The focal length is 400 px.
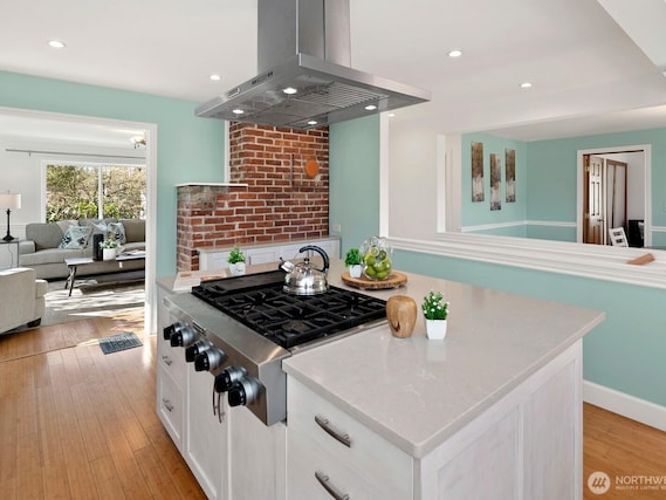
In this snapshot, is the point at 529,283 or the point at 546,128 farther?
the point at 546,128

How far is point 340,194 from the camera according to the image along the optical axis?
452cm

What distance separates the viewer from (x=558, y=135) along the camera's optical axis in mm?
6605

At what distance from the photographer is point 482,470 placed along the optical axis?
986 millimetres

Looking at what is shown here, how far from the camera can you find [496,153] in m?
6.74

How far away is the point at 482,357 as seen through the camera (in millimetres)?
1158

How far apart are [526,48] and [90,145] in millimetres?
7378

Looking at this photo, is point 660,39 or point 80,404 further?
point 80,404

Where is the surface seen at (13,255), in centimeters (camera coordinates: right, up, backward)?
(-541, -10, -668)

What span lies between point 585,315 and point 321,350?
107cm

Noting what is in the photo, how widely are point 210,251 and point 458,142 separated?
3703 millimetres

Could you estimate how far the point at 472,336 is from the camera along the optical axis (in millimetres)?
1335

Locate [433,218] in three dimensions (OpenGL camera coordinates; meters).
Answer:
(1.19, 0.38, -4.83)

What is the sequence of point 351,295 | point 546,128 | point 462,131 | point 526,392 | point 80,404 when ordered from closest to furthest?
point 526,392
point 351,295
point 80,404
point 462,131
point 546,128

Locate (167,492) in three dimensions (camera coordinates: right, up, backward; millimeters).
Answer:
(-748, -1097, -1806)

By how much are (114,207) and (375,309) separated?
7782mm

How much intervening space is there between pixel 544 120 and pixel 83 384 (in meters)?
4.46

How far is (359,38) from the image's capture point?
8.57ft

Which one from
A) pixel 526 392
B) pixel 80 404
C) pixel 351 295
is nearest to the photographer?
pixel 526 392

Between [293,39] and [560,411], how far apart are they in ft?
5.44

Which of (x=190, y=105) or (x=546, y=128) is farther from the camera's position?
(x=546, y=128)

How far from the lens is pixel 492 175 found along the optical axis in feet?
21.8

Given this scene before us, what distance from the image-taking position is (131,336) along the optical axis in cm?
387
